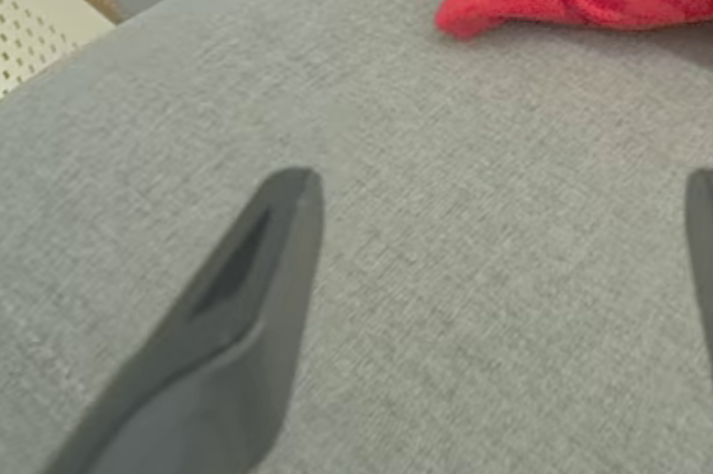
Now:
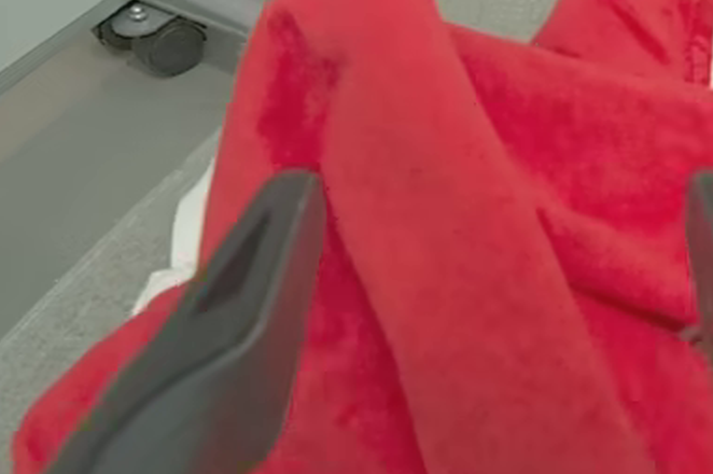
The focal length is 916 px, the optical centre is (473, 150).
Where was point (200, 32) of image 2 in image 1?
out of view
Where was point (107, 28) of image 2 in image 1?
out of view
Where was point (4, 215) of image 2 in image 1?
out of view
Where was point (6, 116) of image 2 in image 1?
out of view
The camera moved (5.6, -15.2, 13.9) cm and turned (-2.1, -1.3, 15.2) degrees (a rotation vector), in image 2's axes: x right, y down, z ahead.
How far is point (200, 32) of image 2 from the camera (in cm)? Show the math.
In image 1: out of view, so can't triangulate
Depth by eye ≈ 83.3 cm
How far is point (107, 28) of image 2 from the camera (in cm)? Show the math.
In image 1: out of view, so can't triangulate
Depth by eye ≈ 82.1 cm
